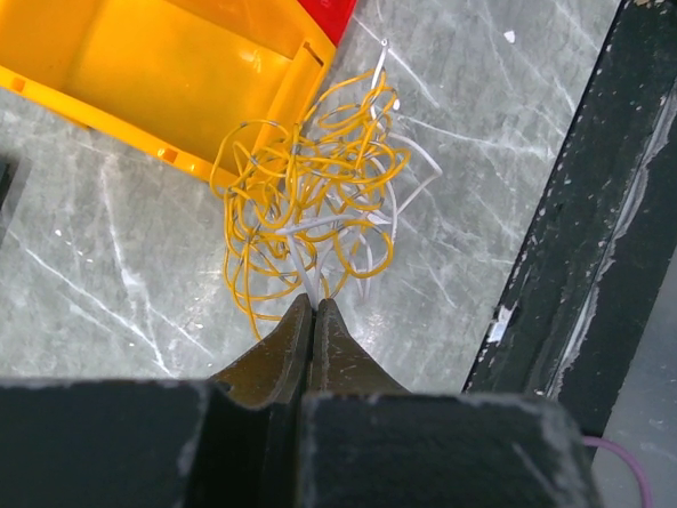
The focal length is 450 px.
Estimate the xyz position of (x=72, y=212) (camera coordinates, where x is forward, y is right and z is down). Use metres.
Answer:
(0.316, -0.190, -0.029)

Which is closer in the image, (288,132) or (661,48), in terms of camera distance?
(288,132)

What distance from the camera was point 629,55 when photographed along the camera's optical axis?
1.164 feet

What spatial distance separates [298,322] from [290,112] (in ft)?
0.69

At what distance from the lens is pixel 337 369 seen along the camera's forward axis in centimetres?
8.7

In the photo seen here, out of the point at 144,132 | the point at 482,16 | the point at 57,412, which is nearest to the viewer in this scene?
the point at 57,412

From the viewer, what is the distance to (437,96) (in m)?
0.34

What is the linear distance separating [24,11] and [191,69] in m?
0.10

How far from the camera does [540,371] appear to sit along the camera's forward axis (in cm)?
35.0

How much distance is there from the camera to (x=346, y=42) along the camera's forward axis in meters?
0.33

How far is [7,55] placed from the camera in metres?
0.25

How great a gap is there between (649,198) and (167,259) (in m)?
0.38

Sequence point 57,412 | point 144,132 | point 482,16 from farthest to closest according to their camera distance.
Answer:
point 482,16 > point 144,132 > point 57,412

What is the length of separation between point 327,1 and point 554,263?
0.25 m

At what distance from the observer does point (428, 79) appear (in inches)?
13.40

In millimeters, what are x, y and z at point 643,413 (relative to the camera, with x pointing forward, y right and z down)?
(358, 246, 129)

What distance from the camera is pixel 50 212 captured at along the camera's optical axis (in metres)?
0.32

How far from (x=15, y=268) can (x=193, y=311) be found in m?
0.13

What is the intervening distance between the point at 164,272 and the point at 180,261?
14 mm

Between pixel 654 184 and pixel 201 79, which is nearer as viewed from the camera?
pixel 201 79

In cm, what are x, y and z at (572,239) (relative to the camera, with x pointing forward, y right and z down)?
(35.3, 18.5, -1.2)

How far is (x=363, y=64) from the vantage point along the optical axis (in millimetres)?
335

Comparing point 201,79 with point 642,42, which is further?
point 642,42
